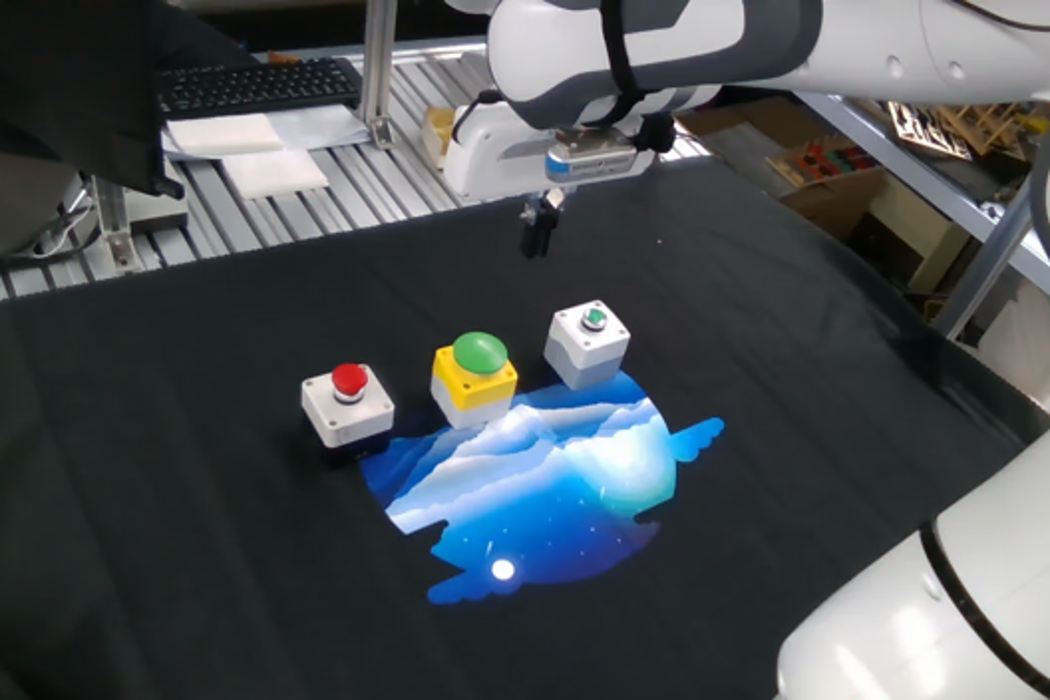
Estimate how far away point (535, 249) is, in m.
0.862
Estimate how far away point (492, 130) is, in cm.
72.0
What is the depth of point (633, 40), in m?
0.510
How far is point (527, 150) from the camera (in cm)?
75.7
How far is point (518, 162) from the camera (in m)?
0.757
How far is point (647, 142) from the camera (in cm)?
82.2
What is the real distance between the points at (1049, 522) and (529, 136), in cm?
49.1
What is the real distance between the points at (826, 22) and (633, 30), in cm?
11.4
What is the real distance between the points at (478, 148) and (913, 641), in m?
0.482
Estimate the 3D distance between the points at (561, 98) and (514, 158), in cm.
19.1
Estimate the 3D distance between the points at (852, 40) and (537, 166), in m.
0.375
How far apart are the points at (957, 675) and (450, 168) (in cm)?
53.2
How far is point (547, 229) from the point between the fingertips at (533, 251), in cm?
3.4
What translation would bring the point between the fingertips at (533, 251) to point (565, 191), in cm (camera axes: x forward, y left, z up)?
-5.1, -3.3, 4.9
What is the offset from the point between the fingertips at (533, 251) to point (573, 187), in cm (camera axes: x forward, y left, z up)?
-4.9, -4.0, 5.3
